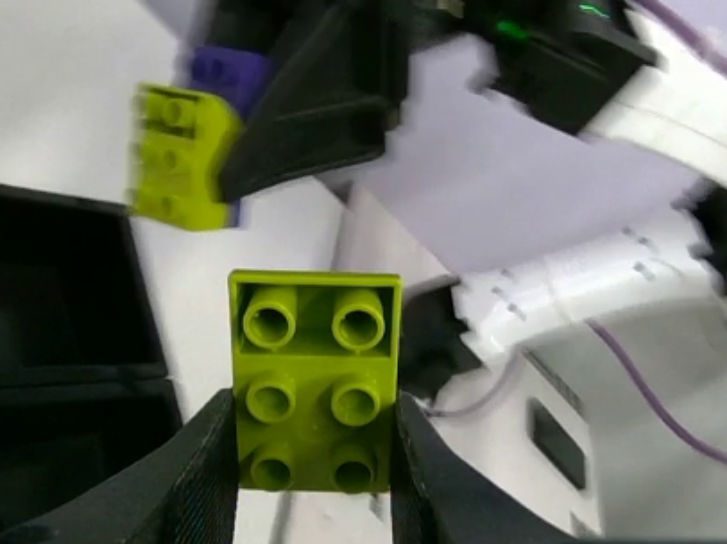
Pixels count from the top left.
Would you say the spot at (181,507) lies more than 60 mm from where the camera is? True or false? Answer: true
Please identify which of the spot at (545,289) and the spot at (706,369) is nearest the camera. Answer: The spot at (545,289) is closer to the camera.
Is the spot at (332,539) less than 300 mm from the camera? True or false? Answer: false
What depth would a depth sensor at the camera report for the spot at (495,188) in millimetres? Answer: About 867 mm from the camera.
